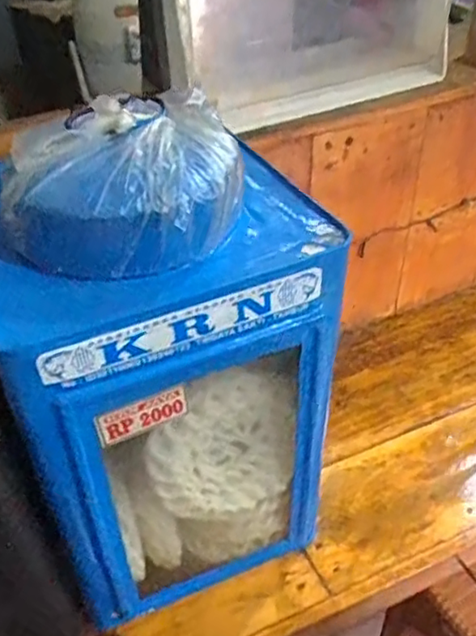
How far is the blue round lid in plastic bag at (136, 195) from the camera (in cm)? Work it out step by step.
Edges: (1, 183), (244, 183)
Physical span: about 15.5 cm
Span in the image = 244 - 1 = 243 px
Focal length: about 620 px
Depth = focal length * physical span / span in the image = 620 * 15.5 / 243 = 39.5 cm
